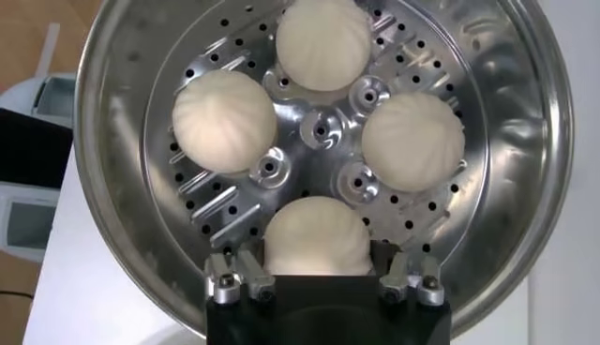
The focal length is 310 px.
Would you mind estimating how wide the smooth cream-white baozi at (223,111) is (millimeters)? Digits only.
72
